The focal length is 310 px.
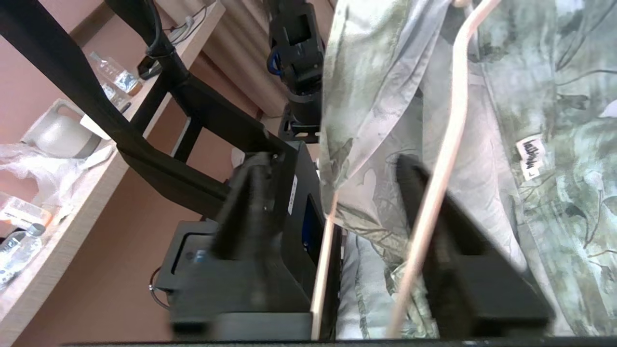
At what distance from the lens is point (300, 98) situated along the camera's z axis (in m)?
0.585

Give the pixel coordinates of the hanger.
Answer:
(440, 173)

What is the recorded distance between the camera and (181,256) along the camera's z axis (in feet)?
1.740
